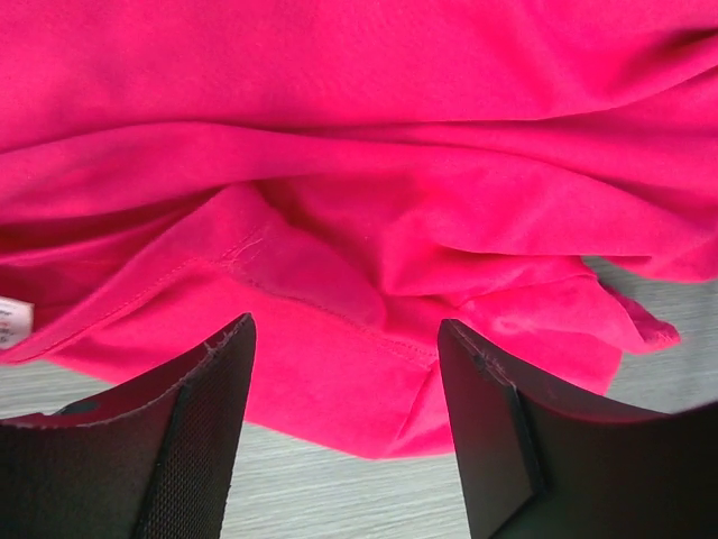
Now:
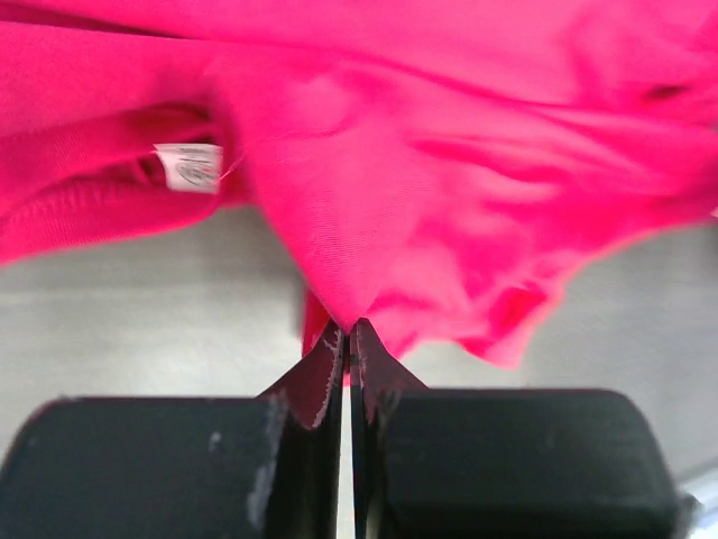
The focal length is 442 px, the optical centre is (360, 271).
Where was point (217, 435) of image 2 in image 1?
on the gripper
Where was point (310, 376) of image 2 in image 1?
on the gripper
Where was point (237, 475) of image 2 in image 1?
on the gripper
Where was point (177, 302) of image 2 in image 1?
hidden
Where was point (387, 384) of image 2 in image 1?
on the gripper
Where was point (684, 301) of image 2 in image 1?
out of view
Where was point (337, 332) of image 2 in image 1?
on the gripper
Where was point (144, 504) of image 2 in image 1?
on the gripper
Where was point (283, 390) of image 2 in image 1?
on the gripper
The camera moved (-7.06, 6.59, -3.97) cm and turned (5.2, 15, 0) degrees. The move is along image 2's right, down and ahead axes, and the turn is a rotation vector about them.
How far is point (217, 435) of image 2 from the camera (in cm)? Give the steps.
Match in image 1: it moves with the camera, so can't triangulate
Estimated depth ≈ 3.2 cm
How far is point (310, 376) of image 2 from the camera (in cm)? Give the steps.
Match in image 1: it moves with the camera, so can't triangulate
Estimated depth ≈ 9.2 cm
